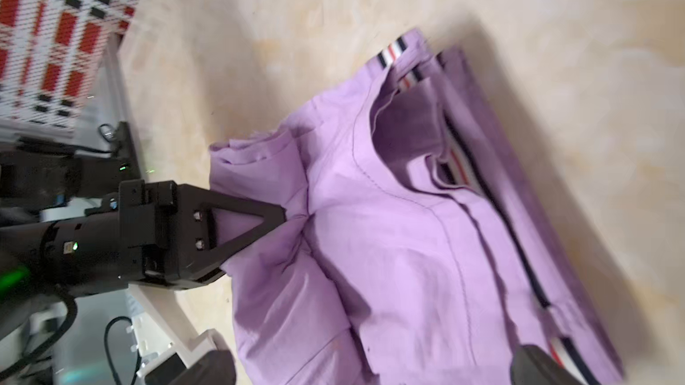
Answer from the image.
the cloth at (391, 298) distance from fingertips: 10.7 centimeters.
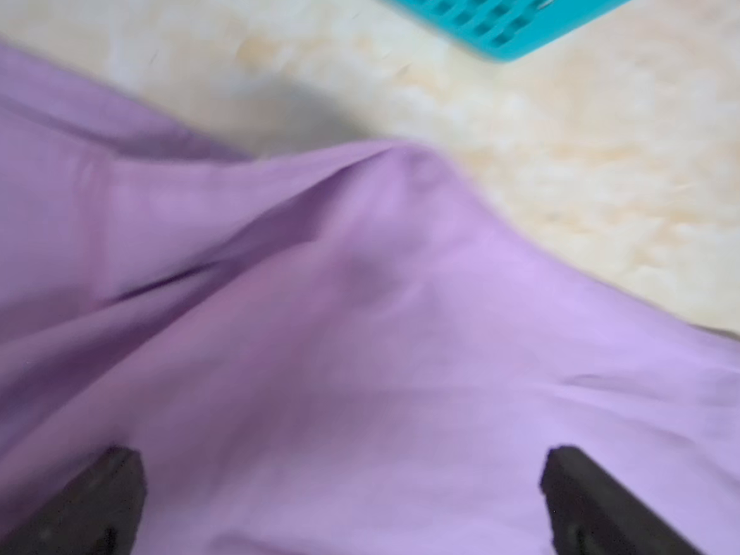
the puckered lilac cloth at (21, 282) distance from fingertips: 10.7 centimeters.
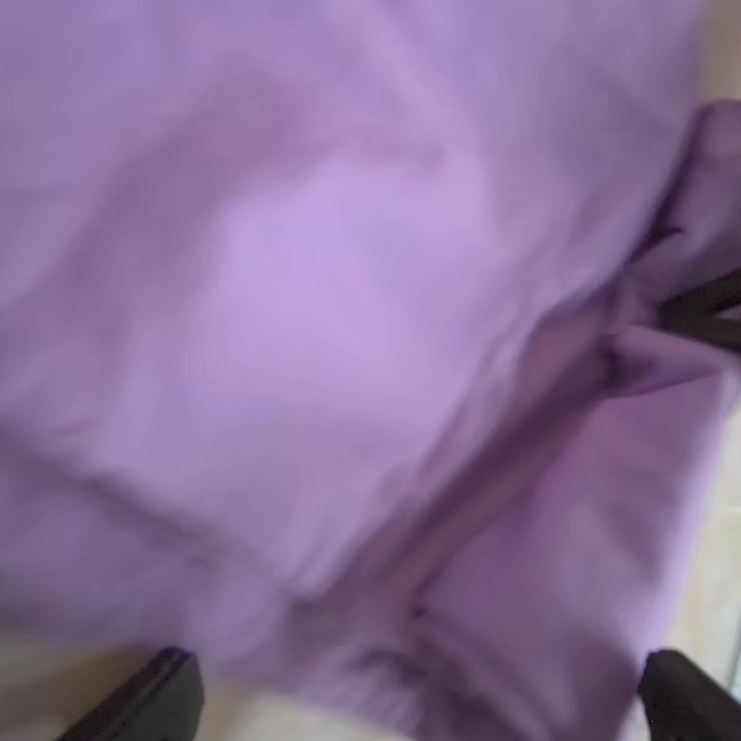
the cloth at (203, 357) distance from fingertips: 7.1 centimeters.
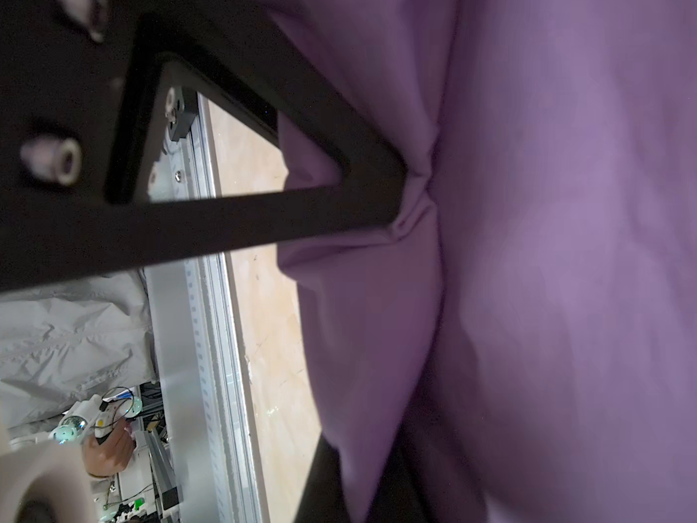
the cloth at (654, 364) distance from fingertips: 7.3 centimeters.
